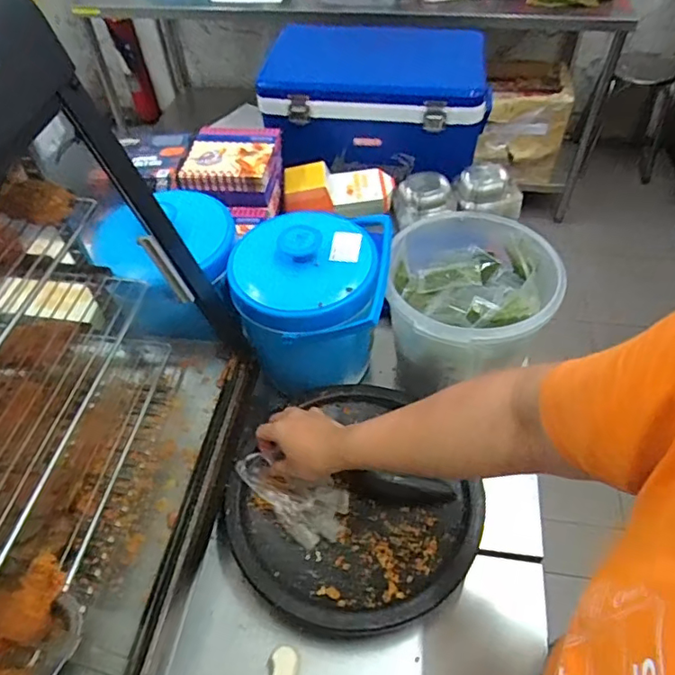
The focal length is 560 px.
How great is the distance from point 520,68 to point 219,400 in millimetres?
1906

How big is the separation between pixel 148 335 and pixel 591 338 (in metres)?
1.56

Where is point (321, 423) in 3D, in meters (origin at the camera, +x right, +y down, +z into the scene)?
(-0.020, 0.110, 0.721)

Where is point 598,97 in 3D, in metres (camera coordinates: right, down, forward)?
(1.006, -0.926, 2.172)

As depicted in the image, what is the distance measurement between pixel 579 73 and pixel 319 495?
241.2 centimetres

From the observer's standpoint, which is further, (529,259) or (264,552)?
(529,259)

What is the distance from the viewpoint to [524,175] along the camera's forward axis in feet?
7.36

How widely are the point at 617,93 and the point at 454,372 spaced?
193.4 cm

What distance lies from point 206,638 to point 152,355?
1.311 ft

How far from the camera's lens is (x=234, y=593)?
2.495ft

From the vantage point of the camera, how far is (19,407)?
29.39 inches

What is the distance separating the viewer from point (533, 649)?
0.70m

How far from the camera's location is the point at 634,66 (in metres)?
2.22

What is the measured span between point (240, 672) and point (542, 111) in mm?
1996

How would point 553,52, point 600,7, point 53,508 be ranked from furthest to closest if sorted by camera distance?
point 553,52
point 600,7
point 53,508

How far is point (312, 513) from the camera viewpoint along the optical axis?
762 mm

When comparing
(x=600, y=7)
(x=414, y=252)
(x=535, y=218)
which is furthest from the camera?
(x=535, y=218)

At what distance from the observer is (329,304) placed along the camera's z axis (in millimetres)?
758

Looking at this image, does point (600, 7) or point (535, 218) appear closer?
point (600, 7)

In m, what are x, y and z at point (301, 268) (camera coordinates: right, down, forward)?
(-0.051, -0.096, 0.785)

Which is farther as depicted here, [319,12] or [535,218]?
[535,218]

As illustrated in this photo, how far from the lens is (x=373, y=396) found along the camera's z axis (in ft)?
2.87

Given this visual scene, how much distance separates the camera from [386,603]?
26.99 inches
